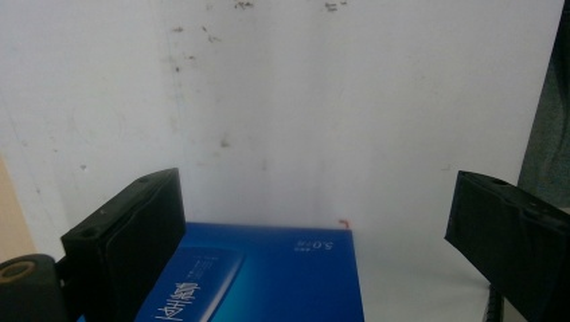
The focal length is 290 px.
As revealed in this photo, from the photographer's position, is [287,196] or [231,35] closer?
[231,35]

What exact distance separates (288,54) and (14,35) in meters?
0.248

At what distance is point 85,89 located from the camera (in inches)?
10.57

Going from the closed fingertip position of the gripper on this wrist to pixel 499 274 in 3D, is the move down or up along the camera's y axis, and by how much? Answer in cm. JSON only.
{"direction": "down", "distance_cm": 2.2}

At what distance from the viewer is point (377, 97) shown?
240mm

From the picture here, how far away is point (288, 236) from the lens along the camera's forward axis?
273 mm

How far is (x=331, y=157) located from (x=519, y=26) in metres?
0.170

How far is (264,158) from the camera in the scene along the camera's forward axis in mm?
270

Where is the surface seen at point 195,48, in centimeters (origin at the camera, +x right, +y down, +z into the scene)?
(-7.6, -9.5, 24.5)

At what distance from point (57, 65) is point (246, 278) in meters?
0.256

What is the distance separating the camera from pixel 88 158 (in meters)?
0.293

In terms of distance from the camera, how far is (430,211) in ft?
0.877

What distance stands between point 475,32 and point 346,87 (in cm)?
10.2

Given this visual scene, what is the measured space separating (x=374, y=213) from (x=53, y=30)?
0.332m

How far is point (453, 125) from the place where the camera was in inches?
9.46

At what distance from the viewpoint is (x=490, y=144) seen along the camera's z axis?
24.2cm

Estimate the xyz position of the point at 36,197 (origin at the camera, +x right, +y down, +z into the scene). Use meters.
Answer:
(-0.273, 0.040, 0.318)

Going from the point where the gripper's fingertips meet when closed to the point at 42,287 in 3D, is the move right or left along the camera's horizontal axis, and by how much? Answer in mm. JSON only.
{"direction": "left", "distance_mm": 54}

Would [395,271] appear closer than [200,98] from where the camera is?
No

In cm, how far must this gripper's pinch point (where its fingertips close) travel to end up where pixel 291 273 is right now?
13.7

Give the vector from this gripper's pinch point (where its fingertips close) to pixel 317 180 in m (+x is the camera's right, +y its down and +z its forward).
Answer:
(0.020, 0.010, 0.157)

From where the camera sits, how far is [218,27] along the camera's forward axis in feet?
0.778

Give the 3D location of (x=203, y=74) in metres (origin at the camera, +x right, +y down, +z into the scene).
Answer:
(-0.070, -0.075, 0.251)

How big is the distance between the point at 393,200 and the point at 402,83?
0.104 meters

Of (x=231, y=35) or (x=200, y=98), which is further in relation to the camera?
(x=200, y=98)
